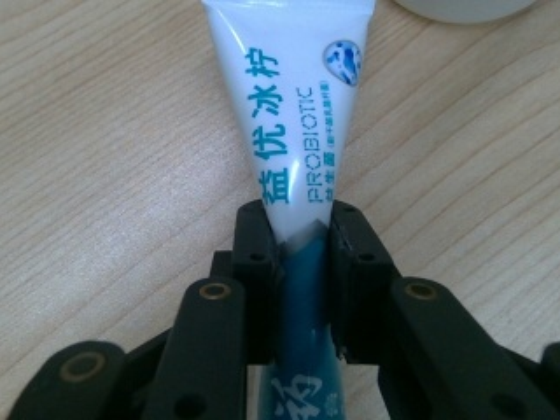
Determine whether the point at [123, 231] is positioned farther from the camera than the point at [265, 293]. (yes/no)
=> Yes
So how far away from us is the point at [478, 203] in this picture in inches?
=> 4.9 in
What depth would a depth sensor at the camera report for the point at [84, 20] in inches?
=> 4.6 in
